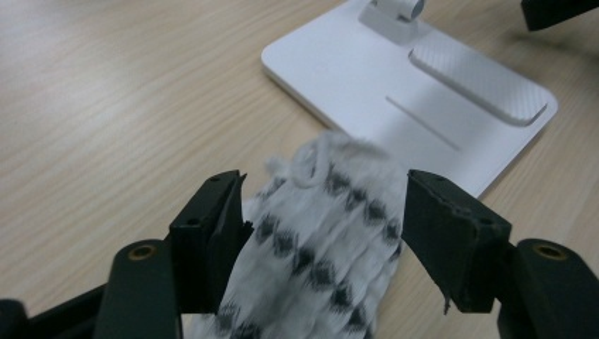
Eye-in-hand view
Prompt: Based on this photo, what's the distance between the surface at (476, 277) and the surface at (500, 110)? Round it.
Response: Estimated: 15 cm.

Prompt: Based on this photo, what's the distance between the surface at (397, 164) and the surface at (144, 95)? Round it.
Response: Estimated: 17 cm.

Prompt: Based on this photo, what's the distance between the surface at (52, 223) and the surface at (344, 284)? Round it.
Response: Estimated: 15 cm.

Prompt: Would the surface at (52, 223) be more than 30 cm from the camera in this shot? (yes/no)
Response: No

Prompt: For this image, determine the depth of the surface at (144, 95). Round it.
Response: Somewhere near 21 cm.

